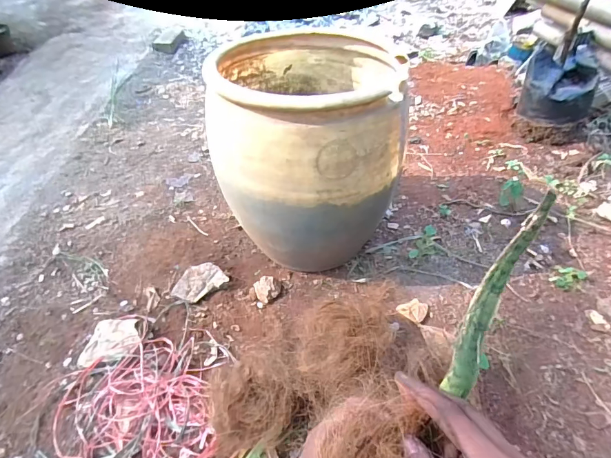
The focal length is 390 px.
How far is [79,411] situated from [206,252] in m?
0.47

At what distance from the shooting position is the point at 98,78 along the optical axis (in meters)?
2.11

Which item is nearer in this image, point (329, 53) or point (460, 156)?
point (329, 53)

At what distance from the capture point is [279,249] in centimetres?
91.6

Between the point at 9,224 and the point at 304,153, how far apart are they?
1.06 m

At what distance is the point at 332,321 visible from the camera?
760mm

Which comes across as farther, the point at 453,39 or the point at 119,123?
the point at 453,39

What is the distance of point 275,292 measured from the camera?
0.96 meters

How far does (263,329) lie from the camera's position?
907mm

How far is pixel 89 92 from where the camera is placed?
200.2cm

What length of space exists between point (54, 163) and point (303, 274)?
3.625 feet

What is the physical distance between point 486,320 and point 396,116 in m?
0.53

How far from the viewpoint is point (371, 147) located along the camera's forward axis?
0.74 meters

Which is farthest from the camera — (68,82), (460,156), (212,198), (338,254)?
(68,82)

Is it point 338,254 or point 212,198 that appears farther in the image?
point 212,198

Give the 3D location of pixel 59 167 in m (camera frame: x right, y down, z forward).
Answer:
(-0.915, -0.230, 1.457)

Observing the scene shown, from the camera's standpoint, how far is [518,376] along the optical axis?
0.81 m

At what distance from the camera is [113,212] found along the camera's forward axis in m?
1.26

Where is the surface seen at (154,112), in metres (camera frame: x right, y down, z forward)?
(-0.717, -0.553, 1.861)

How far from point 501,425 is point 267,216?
61.2 centimetres

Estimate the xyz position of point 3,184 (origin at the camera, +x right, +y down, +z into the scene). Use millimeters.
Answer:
(-1067, -157, 1381)

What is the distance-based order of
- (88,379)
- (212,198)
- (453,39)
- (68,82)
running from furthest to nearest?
1. (453,39)
2. (68,82)
3. (212,198)
4. (88,379)

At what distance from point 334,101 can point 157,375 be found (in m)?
0.64
